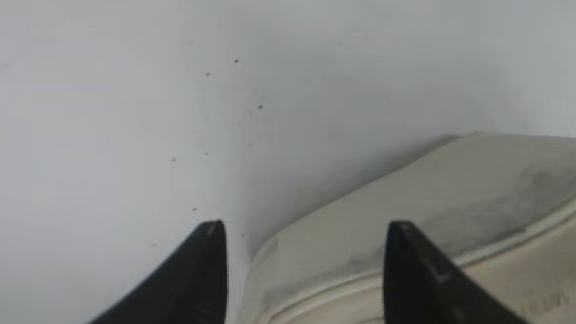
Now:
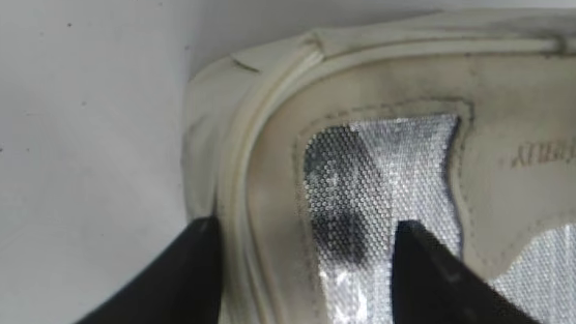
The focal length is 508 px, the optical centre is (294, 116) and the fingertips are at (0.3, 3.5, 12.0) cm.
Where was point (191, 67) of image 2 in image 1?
[250, 246]
